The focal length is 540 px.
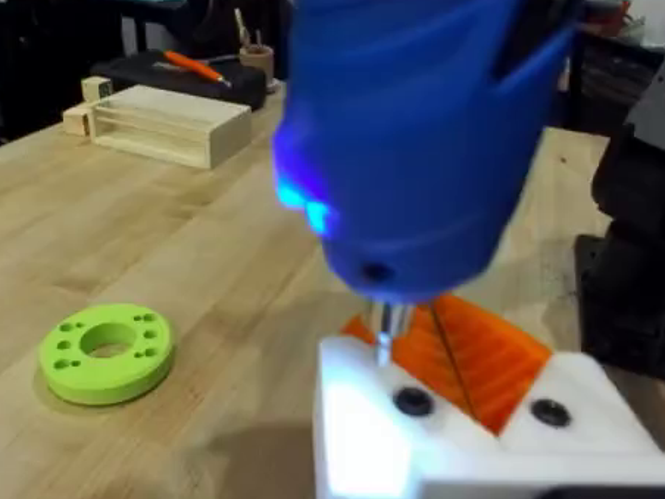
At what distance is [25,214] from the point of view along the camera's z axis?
1.757 ft

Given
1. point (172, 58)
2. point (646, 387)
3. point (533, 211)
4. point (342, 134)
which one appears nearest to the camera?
point (342, 134)

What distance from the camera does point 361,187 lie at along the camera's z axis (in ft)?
0.269

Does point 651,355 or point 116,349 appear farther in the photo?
point 651,355

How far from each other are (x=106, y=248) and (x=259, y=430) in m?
0.260

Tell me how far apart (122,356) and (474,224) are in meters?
0.319

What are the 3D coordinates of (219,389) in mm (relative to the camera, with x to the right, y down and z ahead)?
(-78, 96, 363)

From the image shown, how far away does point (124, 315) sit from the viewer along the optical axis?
38.8 centimetres

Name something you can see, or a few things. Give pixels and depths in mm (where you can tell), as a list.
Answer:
- white holder (461,440)
- wooden block (166,122): 669 mm
- flat green ring dish (108,352)

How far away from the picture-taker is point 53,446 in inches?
12.22

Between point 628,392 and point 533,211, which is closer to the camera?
point 628,392

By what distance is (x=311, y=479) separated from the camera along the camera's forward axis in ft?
1.027

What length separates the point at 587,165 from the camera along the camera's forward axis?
30.95 inches

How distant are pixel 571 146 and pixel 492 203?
2.790ft

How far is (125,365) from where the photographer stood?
0.345 metres

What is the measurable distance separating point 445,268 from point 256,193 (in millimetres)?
543

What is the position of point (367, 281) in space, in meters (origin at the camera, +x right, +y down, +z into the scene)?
(0.006, 0.006, 0.099)

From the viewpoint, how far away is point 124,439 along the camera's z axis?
1.054ft
